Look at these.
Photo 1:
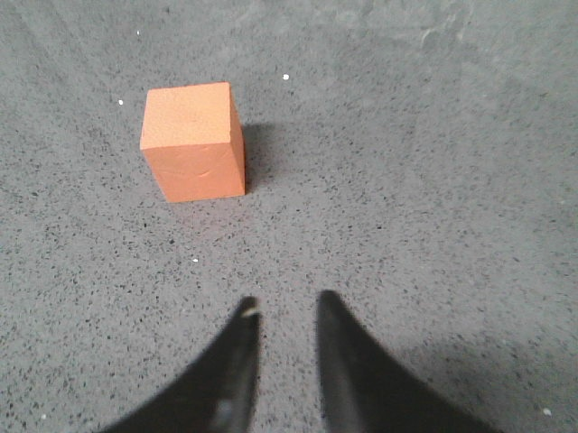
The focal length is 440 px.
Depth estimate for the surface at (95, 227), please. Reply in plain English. Relative to the camera, the surface at (95, 227) sits at a depth of 334 millimetres.
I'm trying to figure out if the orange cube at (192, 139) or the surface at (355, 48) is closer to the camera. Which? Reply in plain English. Comparing the orange cube at (192, 139) with the surface at (355, 48), the nearer to the camera is the orange cube at (192, 139).
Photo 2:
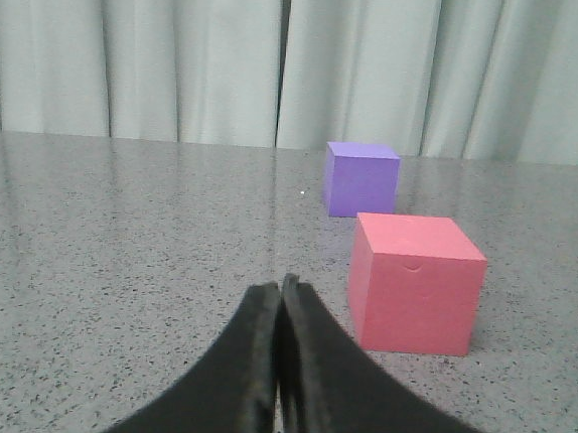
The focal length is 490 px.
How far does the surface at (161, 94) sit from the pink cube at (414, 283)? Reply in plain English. The direct distance between the pink cube at (414, 283) and the surface at (161, 94) works out to 532 millimetres.
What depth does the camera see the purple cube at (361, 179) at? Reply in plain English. The photo places the purple cube at (361, 179) at a depth of 458 millimetres.
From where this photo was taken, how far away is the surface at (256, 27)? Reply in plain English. The surface at (256, 27) has a depth from the camera of 658 millimetres.
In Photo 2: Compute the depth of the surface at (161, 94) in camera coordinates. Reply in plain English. Seen from the camera, the surface at (161, 94) lies at a depth of 688 millimetres.
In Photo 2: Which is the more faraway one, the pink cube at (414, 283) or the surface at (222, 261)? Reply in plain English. Comparing how far the pink cube at (414, 283) and the surface at (222, 261) are from the camera, the farther is the surface at (222, 261).
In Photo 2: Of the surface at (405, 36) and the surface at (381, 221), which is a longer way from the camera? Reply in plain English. Looking at the surface at (405, 36) and the surface at (381, 221), the one further back is the surface at (405, 36).
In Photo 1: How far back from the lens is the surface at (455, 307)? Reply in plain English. Looking through the camera, the surface at (455, 307) is about 277 millimetres away.
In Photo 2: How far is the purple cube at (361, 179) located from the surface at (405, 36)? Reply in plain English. A straight line from the purple cube at (361, 179) to the surface at (405, 36) would be 308 millimetres long.
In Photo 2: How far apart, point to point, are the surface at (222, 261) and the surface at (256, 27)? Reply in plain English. The distance from the surface at (222, 261) to the surface at (256, 27) is 408 millimetres.
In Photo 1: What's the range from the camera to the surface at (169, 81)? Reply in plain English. The range from the camera to the surface at (169, 81) is 426 millimetres.
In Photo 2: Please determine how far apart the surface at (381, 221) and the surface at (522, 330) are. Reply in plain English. Between the surface at (381, 221) and the surface at (522, 330), the distance is 109 millimetres.
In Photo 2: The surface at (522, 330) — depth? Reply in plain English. The range from the camera to the surface at (522, 330) is 309 millimetres.
